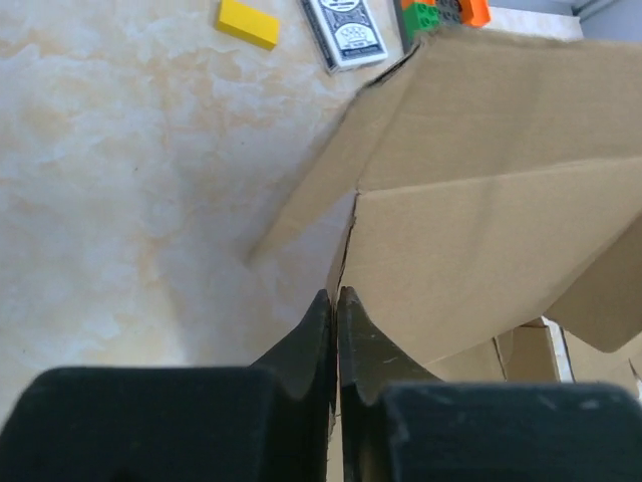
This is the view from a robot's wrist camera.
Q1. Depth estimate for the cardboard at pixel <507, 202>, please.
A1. about 7.6 in

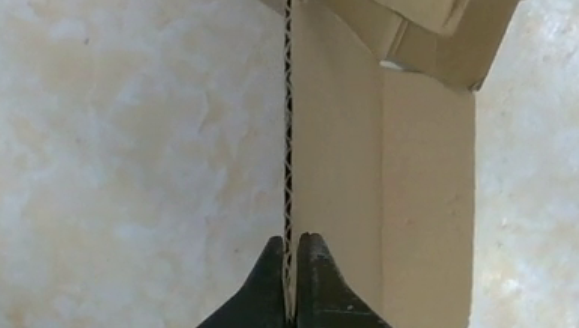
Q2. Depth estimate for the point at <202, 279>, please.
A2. about 16.4 in

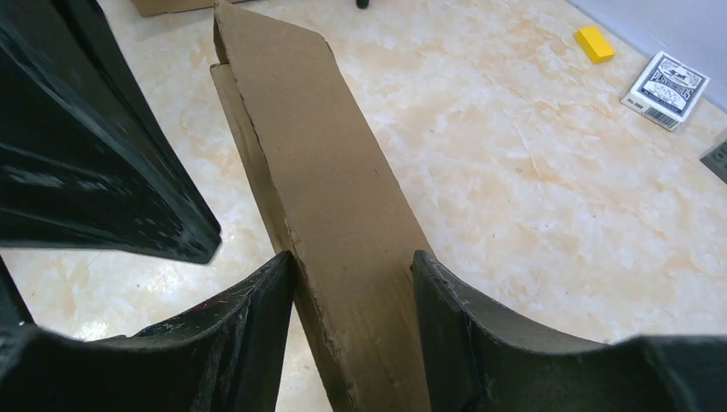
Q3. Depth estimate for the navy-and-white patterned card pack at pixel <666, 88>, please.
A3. about 16.8 in

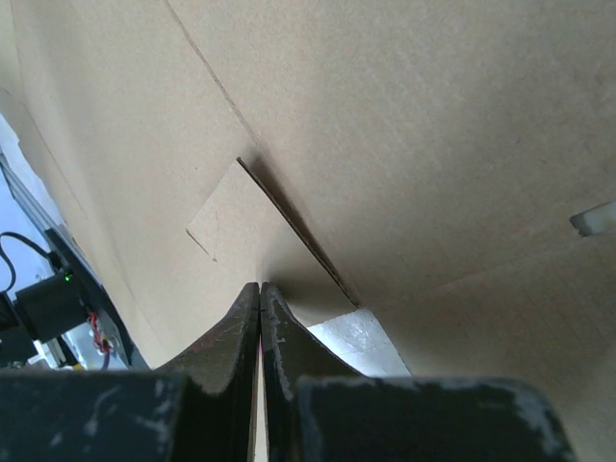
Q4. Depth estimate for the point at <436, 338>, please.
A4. about 4.2 in

